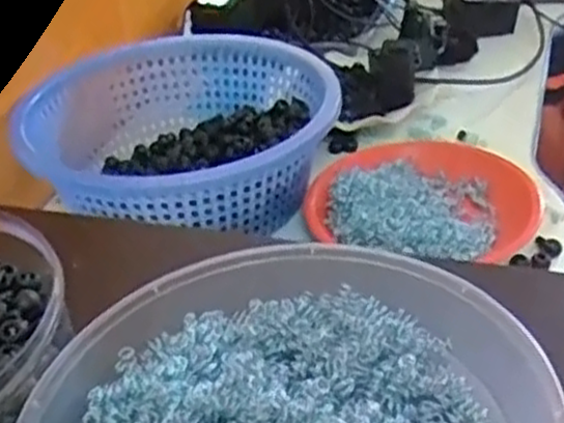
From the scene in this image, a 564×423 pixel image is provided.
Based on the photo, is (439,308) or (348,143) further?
(348,143)

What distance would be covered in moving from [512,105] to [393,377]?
680mm

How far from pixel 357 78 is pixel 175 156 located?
0.246 meters

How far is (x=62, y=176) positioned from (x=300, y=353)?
30.2 centimetres

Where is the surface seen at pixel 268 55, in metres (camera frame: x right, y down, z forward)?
(-0.014, -0.157, 0.794)

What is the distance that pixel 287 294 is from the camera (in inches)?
17.64

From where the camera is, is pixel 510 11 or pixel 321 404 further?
pixel 510 11

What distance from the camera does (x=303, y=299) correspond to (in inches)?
17.27

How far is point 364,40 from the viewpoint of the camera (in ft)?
3.140

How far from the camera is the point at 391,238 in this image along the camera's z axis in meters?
0.634

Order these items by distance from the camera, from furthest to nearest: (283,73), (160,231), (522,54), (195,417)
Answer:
(522,54) → (283,73) → (160,231) → (195,417)

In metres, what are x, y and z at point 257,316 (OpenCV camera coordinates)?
(-0.013, 0.058, 0.434)

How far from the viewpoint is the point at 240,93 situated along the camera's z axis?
829 mm

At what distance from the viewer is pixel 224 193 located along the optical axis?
2.020ft

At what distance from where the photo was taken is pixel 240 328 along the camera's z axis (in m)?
0.423

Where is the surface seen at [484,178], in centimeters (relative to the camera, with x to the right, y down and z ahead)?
(18.4, -3.0, 71.3)

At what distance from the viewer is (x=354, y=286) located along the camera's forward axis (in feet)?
1.433

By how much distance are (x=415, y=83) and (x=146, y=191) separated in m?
0.363

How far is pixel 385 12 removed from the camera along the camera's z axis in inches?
39.17

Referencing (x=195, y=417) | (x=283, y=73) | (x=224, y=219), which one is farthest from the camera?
(x=283, y=73)

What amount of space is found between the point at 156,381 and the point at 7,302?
0.110 m

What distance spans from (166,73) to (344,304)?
46.4 cm

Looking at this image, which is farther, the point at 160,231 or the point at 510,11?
the point at 510,11
